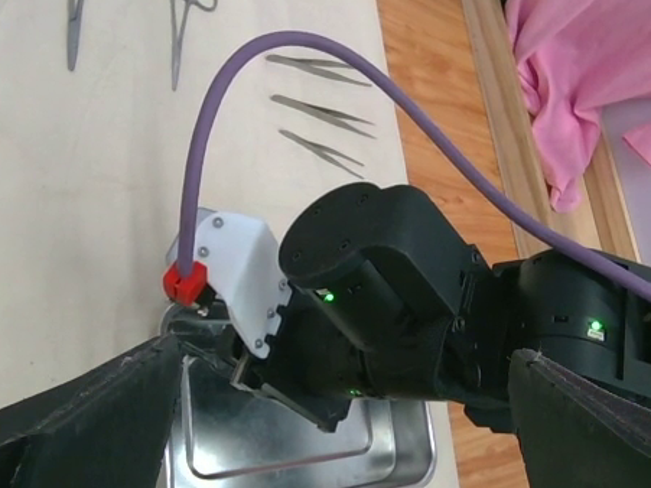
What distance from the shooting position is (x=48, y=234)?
1.277ft

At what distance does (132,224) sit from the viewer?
426 mm

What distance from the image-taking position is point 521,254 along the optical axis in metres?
0.719

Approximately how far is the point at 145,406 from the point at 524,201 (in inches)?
27.21

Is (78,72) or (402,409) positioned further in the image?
(402,409)

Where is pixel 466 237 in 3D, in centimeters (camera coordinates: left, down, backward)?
(-16.9, -0.7, -66.9)

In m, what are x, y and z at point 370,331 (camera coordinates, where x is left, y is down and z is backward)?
(-0.020, 0.040, -0.254)

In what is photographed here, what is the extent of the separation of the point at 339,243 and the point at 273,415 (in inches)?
9.91

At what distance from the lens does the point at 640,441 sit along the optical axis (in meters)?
0.082

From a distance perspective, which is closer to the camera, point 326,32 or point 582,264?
point 582,264

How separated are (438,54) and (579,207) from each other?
323 millimetres

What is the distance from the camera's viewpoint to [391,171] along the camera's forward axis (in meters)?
0.619

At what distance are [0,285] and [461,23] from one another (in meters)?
0.692

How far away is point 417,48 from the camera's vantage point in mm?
730

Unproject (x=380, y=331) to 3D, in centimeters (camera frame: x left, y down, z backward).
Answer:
(-2.5, 4.0, -25.3)

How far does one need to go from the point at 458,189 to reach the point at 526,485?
1.147 ft

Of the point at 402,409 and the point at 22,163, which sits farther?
the point at 402,409

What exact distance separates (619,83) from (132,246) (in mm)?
715

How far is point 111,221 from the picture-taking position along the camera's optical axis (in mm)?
418

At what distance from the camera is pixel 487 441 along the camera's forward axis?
0.579m

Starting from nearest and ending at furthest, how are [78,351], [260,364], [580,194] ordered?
[260,364] → [78,351] → [580,194]

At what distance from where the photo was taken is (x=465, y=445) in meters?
0.558

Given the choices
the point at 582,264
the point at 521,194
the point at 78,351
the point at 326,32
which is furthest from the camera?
the point at 521,194
